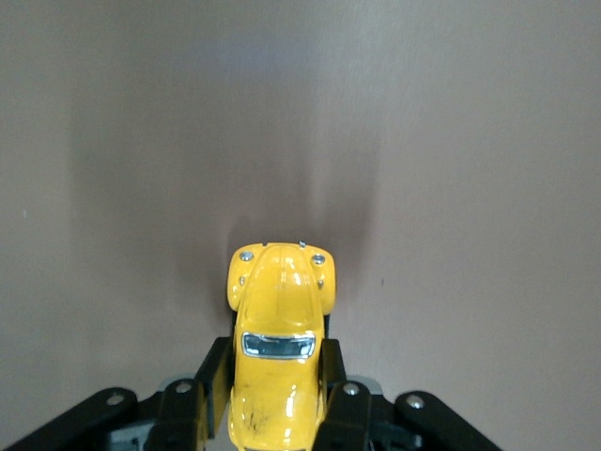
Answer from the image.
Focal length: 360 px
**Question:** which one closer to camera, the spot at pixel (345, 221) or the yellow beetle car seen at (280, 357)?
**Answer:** The yellow beetle car seen at (280, 357).

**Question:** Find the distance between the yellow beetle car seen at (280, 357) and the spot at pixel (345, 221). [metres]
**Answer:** Approx. 0.068 m.

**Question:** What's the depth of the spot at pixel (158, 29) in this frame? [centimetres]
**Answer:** Approx. 15.8 cm.

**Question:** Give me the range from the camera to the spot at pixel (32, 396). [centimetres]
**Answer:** Approx. 17.6 cm.

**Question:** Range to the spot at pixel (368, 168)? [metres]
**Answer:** Approx. 0.168 m.

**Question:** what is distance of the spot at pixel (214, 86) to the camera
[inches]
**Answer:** Approx. 6.4 in.

